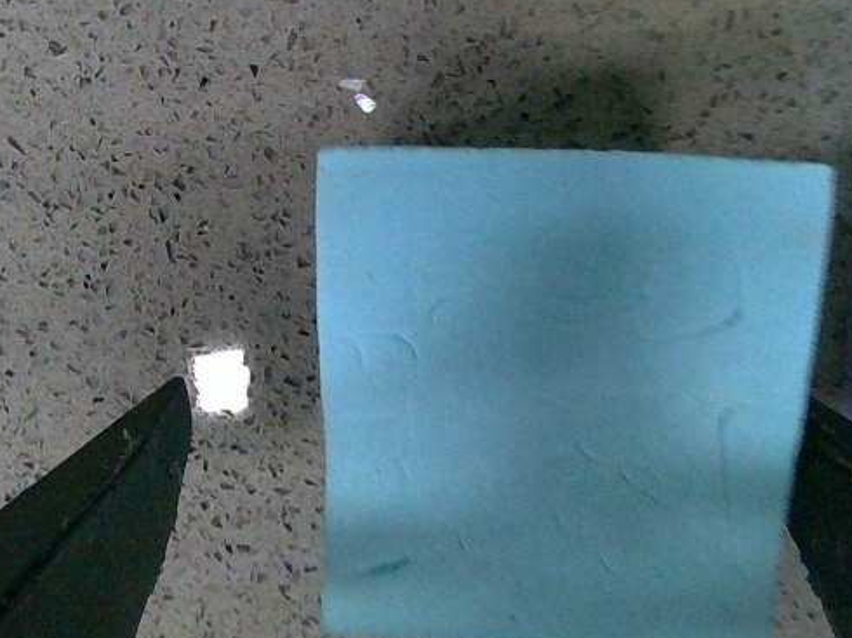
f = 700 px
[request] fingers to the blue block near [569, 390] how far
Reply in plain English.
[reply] Right now, the blue block near [569, 390] is 29 millimeters from the gripper tips.
